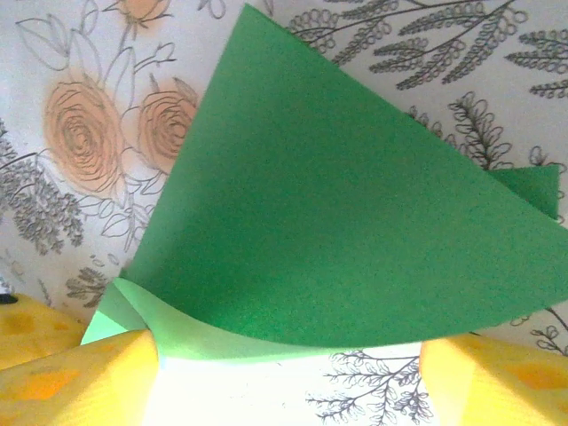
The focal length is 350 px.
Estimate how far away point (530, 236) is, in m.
0.072
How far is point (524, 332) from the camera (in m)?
0.081
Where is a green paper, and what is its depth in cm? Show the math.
Position in the image: (316, 221)
Endpoints: (185, 141), (485, 326)
Size in the image = √((485 − 185)² + (326 − 141)²) = 352 px
Physical size ≈ 9.2 cm
Distance = focal length × physical size ÷ size in the image = 350 × 9.2 ÷ 352 = 9.1 cm
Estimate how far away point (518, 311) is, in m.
0.077
